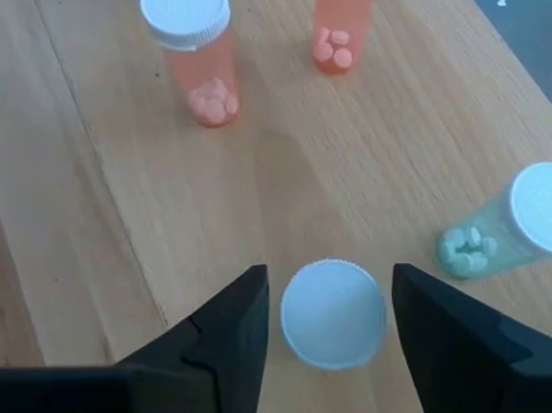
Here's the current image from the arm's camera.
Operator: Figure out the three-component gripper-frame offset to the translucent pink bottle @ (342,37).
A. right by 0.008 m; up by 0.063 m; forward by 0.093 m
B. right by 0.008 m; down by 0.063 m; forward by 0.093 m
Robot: A
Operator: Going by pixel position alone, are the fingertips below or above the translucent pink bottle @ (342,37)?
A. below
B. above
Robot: A
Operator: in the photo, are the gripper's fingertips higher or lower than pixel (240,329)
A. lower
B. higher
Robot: B
